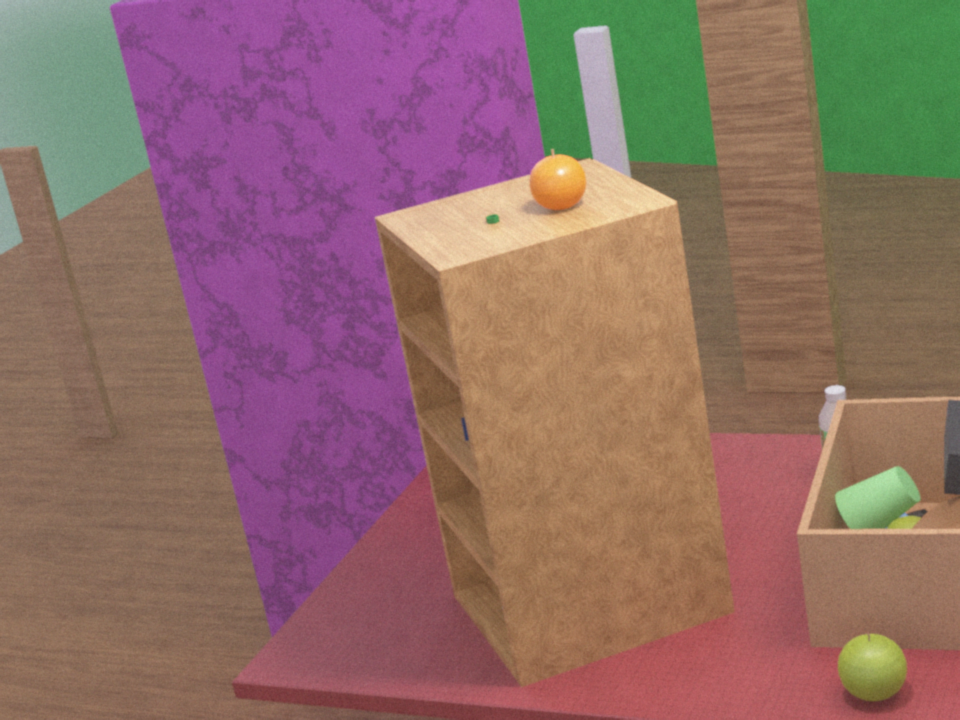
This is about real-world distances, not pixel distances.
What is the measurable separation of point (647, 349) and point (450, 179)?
0.985 metres

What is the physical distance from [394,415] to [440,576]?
78.9 centimetres

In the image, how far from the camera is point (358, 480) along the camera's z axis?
3.484m

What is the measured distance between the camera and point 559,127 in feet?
23.170

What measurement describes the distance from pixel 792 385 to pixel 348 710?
1.645m

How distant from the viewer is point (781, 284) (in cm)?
449.0

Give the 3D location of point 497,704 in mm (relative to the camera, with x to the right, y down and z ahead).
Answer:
(23, 455, 2282)

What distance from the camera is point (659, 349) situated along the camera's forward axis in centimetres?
222.3

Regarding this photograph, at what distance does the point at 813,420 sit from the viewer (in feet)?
14.551

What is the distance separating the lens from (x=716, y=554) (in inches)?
92.48

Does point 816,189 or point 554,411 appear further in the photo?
point 816,189

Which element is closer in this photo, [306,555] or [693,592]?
[693,592]

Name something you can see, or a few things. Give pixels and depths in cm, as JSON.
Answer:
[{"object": "cup", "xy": [878, 500], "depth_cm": 238.1}]

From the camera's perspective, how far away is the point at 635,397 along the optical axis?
2.232 m

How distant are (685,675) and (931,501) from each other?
53.9 cm

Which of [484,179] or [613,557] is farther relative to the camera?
[484,179]

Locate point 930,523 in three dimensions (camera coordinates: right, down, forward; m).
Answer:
(0.611, 0.222, 2.344)

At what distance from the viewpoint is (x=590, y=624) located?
2316 millimetres
